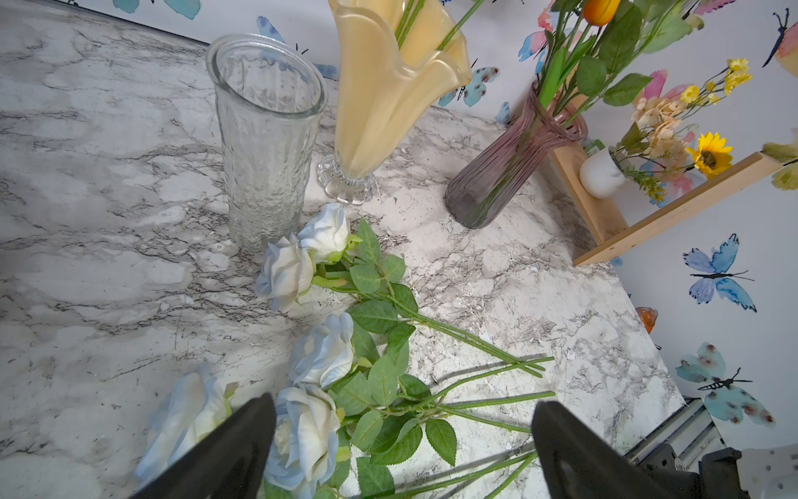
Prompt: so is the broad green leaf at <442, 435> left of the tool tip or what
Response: No

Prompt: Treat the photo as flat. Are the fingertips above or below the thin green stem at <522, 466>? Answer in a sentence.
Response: The fingertips appear above the thin green stem at <522, 466> in the photo.

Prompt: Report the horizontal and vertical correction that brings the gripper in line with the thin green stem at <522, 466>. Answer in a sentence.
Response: Depth aside, aligning with the thin green stem at <522, 466> needs a move of 15.0 cm right and 29.2 cm down.

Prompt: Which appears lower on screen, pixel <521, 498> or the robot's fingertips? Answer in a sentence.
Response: In the photo, pixel <521, 498> appears lower than the robot's fingertips.

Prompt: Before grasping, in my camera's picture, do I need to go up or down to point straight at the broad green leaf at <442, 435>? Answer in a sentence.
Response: In the gripper's camera frame, the direction toward the broad green leaf at <442, 435> is down.

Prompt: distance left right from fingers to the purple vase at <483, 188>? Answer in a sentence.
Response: The horizontal offset in the image from the tool tip to the purple vase is 12.4 cm right.

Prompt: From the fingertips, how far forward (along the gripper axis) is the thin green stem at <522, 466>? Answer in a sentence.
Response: The along-axis distance from the fingertips to the thin green stem at <522, 466> works out to 13.8 cm.

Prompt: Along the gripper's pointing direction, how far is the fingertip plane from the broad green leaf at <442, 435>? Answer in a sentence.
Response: Projected onto the approach axis, the distance from the fingertips to the broad green leaf at <442, 435> comes to 12.2 cm.

